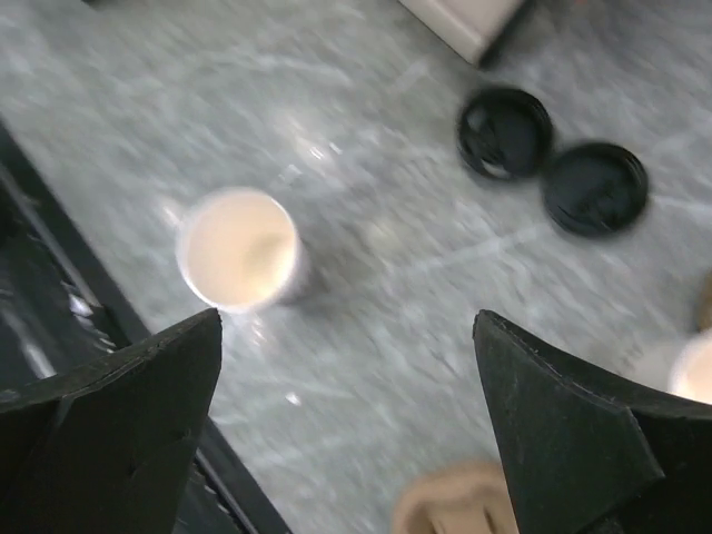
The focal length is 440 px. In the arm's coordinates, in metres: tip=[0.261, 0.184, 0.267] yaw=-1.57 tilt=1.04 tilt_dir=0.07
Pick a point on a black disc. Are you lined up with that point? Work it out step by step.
Black disc: at (596, 180)
Going straight down, the gripper lands at: (391, 328)
Gap right in the picture ≈ 0.189 m
Gap up in the picture ≈ 0.135 m
Picture right, in the arm's axes = (cos(yaw), sin(yaw)) = (cos(-1.57), sin(-1.57)) = (0.001, -1.000)
Picture up, in the arm's axes = (-sin(yaw), cos(yaw)) = (1.000, 0.001)
Move = gap right × picture right + gap up × picture up = 0.189 × (0.001, -1.000) + 0.135 × (1.000, 0.001) = (0.135, -0.189) m
Goal = tip + move = (0.261, 0.184) + (0.135, -0.189) = (0.396, -0.005) m
Length of the move = √(0.135² + (-0.189)²) = 0.232 m
Lined up (within 0.02 m)? 0.232 ≥ 0.02, so no
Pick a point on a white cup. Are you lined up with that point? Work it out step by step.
White cup: at (256, 255)
Going straight down, the gripper lands at: (391, 328)
Gap right in the picture ≈ -0.131 m
Gap up in the picture ≈ 0.070 m
Picture right, in the arm's axes = (cos(yaw), sin(yaw)) = (cos(-1.57), sin(-1.57)) = (0.001, -1.000)
Picture up, in the arm's axes = (-sin(yaw), cos(yaw)) = (1.000, 0.001)
Move = gap right × picture right + gap up × picture up = -0.131 × (0.001, -1.000) + 0.070 × (1.000, 0.001) = (0.070, 0.131) m
Goal = tip + move = (0.261, 0.184) + (0.070, 0.131) = (0.331, 0.315) m
Length of the move = √(0.070² + 0.131²) = 0.149 m
Lined up (within 0.02 m)? 0.149 ≥ 0.02, so no
